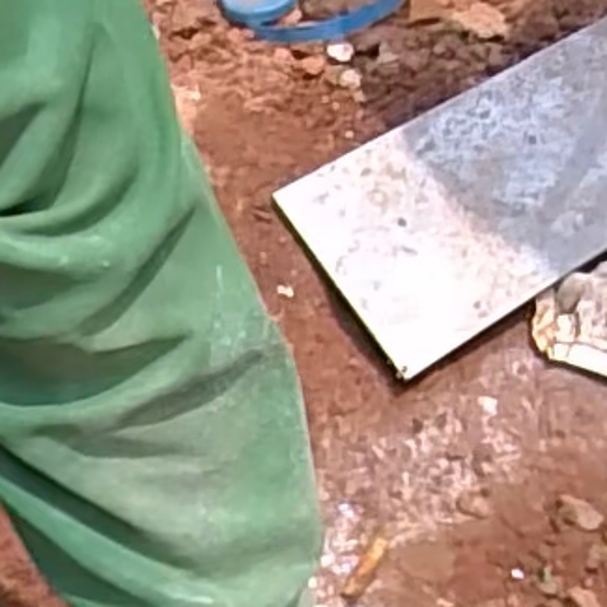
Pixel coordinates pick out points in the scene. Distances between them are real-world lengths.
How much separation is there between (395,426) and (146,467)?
434 millimetres

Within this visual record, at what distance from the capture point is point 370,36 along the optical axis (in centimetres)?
75.6

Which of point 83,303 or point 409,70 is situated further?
point 409,70

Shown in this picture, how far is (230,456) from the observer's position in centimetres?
26.1

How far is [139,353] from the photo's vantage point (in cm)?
22.4

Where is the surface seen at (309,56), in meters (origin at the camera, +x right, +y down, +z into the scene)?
(0.004, -0.168, 0.744)

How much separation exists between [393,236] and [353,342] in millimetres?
73

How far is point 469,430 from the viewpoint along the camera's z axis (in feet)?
2.218

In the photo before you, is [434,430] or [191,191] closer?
[191,191]

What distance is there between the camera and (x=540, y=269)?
69.9cm

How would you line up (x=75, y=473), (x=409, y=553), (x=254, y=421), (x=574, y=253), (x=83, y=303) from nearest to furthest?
(x=83, y=303)
(x=75, y=473)
(x=254, y=421)
(x=409, y=553)
(x=574, y=253)

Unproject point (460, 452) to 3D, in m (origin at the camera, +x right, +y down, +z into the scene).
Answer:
(0.096, 0.091, 0.668)

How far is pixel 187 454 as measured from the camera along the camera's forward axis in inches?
9.93

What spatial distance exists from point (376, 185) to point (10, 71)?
54.1 cm

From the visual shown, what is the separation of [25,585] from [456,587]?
23.9 cm

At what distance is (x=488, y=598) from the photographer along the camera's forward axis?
621 mm

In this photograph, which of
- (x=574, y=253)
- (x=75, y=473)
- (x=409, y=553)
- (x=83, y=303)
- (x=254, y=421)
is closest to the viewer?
(x=83, y=303)

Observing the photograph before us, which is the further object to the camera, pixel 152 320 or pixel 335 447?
pixel 335 447

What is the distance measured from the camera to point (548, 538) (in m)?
0.640

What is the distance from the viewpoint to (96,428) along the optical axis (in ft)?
0.762

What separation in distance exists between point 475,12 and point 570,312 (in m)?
0.253

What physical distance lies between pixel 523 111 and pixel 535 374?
0.182 meters

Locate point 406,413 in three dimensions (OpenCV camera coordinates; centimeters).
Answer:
(6.4, 6.8, 67.7)
